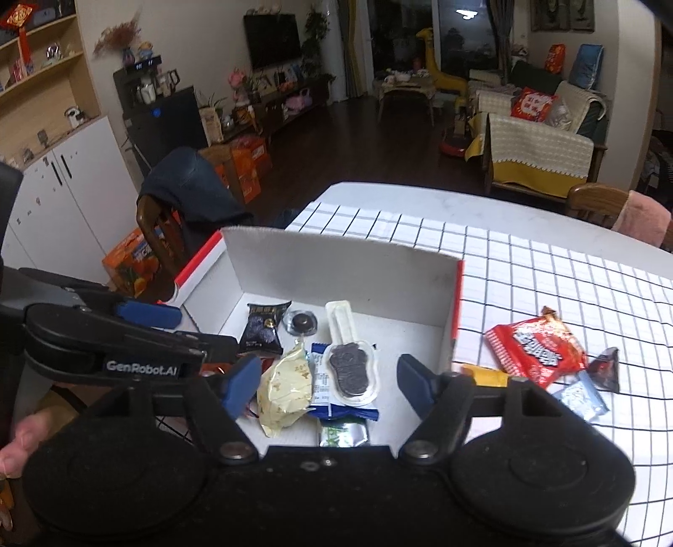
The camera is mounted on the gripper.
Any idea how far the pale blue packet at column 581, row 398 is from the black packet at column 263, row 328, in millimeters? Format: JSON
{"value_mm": 367}
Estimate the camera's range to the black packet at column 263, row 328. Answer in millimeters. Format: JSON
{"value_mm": 350}
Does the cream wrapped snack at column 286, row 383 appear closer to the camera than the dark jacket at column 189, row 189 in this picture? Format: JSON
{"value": true}
